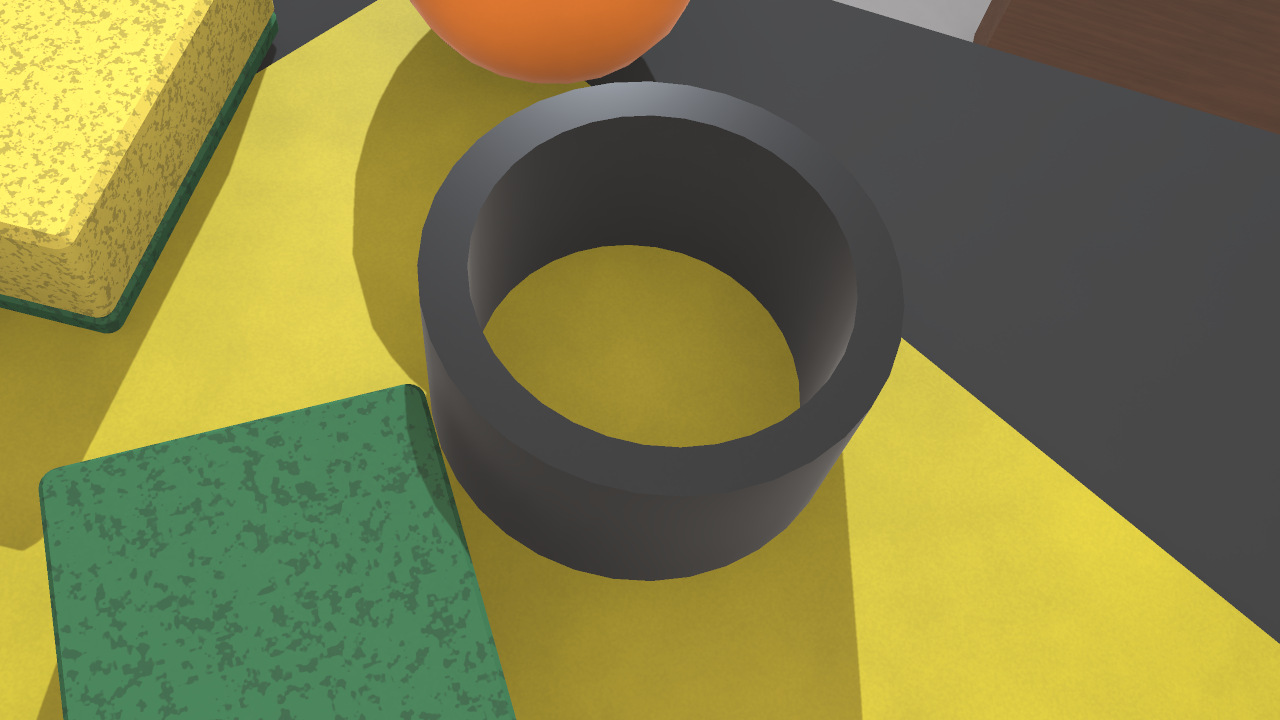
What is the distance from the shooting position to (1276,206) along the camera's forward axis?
1.025 ft

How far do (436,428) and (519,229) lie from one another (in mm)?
47

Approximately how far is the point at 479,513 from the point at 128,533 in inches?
2.79

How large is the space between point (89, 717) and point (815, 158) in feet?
0.554

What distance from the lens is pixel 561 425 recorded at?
201 millimetres

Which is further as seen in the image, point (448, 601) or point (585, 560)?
point (585, 560)

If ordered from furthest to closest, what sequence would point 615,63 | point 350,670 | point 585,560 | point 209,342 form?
point 615,63, point 209,342, point 585,560, point 350,670

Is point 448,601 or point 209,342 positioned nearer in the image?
point 448,601

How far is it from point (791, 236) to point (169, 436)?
0.463ft

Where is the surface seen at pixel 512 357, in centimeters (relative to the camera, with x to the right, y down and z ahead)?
(-2.9, -0.1, 26.1)

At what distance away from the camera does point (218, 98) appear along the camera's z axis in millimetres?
272

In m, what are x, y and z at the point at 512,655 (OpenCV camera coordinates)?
(-0.026, 0.060, 0.228)

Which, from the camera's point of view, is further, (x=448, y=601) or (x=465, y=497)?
(x=465, y=497)

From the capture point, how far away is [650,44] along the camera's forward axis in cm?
27.8

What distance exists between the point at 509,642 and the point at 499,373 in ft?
0.198

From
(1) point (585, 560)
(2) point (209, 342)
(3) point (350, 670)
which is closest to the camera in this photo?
(3) point (350, 670)

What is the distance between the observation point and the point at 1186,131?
322 millimetres

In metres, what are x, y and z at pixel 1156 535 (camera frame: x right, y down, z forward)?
(0.119, 0.040, 0.260)

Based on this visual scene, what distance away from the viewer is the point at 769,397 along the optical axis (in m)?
0.263

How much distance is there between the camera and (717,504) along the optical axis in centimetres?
20.3

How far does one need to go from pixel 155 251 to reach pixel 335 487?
3.60 inches

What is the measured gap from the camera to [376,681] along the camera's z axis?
189 mm

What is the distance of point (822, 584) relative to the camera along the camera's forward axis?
9.56 inches
